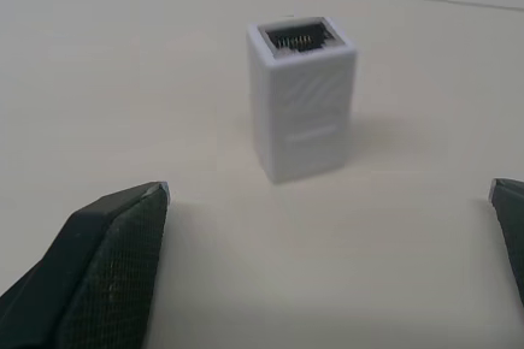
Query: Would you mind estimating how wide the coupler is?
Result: Approximately 2.4 centimeters.
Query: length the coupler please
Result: Approximately 4.0 centimeters.
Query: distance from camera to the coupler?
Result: Approximately 10.6 centimeters.
